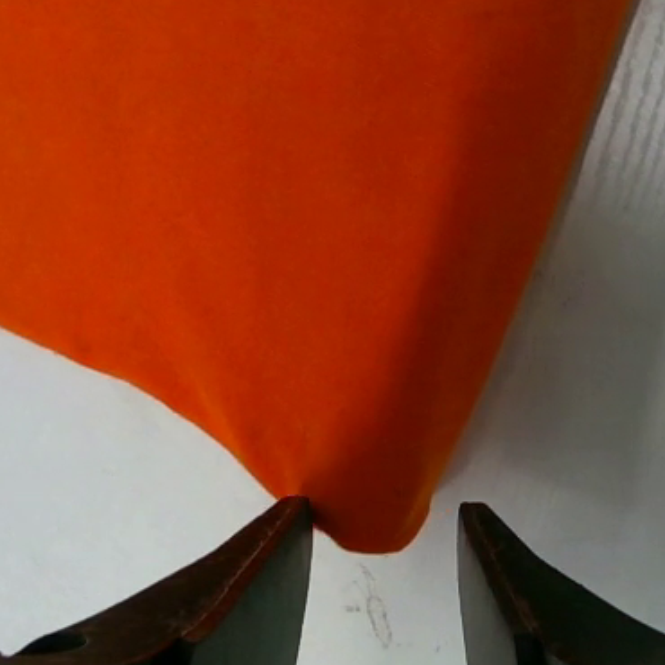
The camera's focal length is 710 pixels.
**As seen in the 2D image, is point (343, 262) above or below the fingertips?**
above

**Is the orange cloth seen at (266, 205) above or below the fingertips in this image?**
above

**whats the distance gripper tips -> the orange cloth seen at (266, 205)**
roughly 6.9cm

